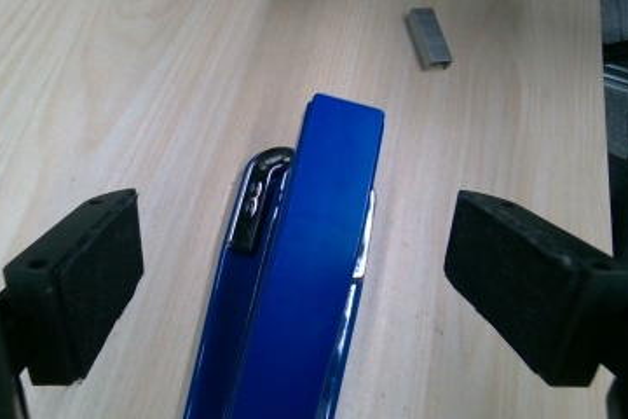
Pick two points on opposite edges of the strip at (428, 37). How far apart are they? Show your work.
True span ≈ 1.5 cm
Edges: (414, 43), (442, 33)
Span in the image = sqrt((442 - 414)^2 + (43 - 33)^2) = 30 px
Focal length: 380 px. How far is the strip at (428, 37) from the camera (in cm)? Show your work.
Depth = focal length * true span / span in the image = 380 * 1.5 / 30 = 19.0 cm
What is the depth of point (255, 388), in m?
0.10
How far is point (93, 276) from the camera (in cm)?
7.4
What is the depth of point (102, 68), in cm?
18.1
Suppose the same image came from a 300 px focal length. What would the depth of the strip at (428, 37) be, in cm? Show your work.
Depth = focal length * true span / span in the image = 300 * 1.5 / 30 = 15.0 cm
